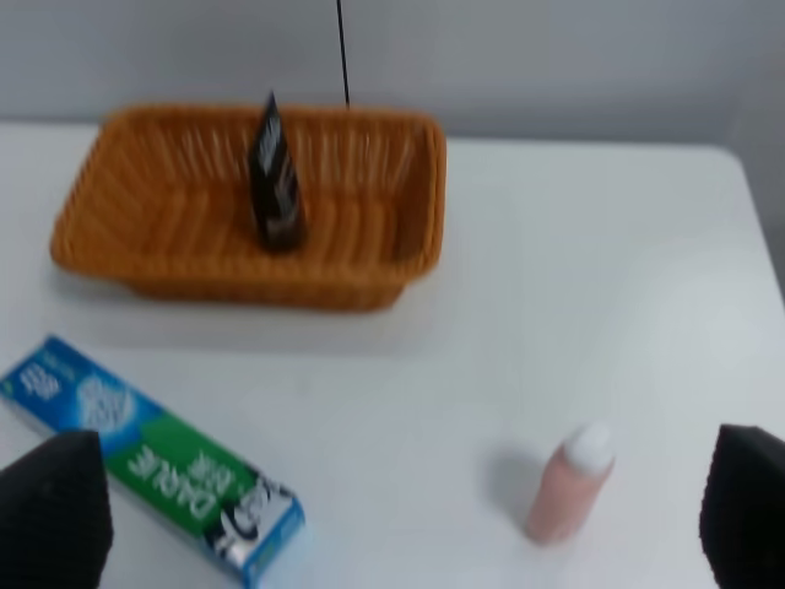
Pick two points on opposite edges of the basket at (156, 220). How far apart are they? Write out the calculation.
Physical size ~ 29.2 cm
Opposite edges: (72, 193), (442, 214)
Size in pixels = sqrt((442 - 72)**2 + (214 - 193)**2) = 371 px
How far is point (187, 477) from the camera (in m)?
0.486
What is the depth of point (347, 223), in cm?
66.2
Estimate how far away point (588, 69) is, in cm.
71.1
